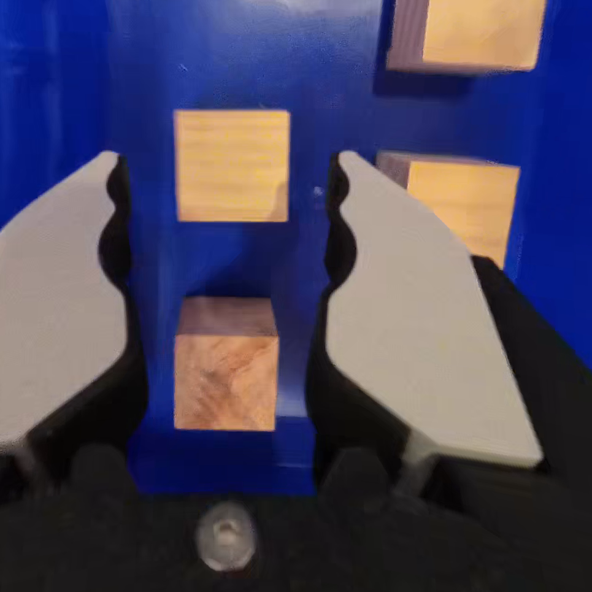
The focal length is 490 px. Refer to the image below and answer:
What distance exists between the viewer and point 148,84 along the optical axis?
0.184 meters

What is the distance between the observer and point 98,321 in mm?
76

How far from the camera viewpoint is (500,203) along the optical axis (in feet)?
0.600

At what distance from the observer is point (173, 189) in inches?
7.99

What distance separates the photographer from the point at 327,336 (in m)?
0.080

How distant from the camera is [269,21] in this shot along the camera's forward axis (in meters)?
0.182

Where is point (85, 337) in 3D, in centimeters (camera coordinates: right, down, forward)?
(-3.2, 0.6, 7.4)

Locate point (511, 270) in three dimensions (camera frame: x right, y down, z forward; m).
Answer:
(0.094, -0.014, 0.237)

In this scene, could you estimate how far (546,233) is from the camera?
217mm

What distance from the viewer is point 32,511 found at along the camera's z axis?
0.053m

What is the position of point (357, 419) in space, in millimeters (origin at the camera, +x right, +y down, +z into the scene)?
(8, 16, 76)

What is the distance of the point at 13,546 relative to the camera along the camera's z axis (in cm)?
5.1
